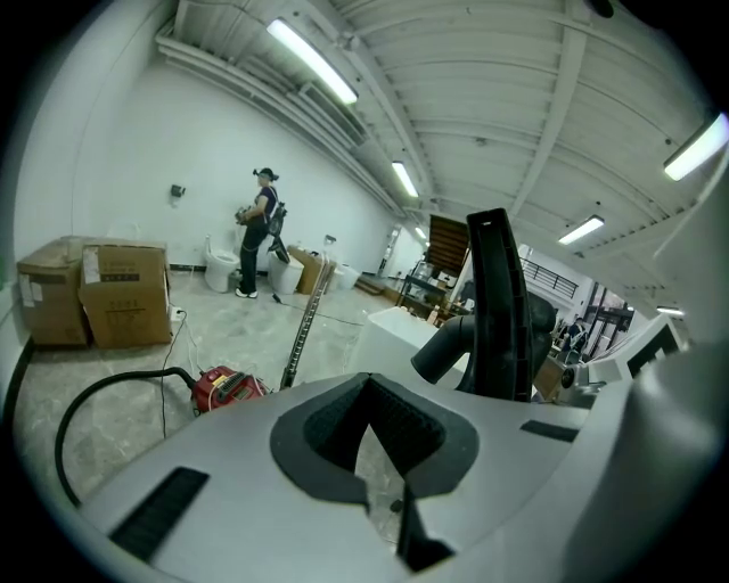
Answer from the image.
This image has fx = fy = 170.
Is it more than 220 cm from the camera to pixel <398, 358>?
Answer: no
